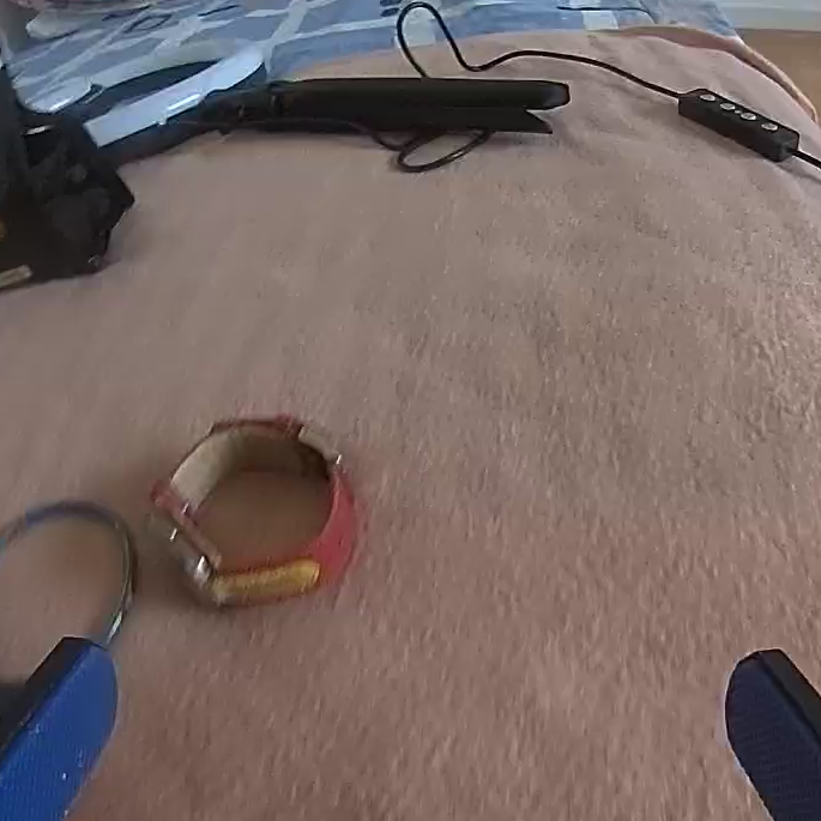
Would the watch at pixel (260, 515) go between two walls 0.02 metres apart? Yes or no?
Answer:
no
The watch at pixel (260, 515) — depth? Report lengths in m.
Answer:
0.213
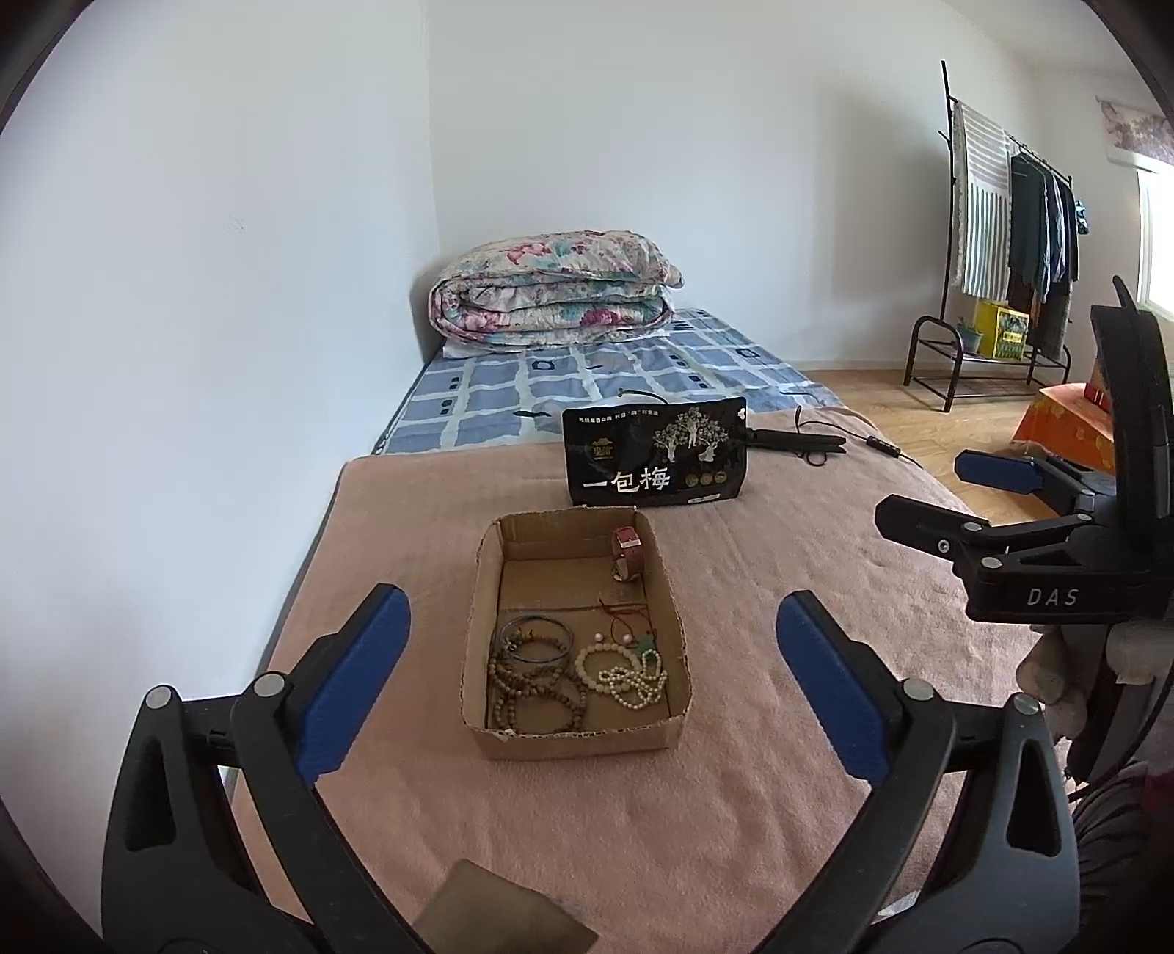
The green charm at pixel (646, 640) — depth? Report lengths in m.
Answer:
0.406
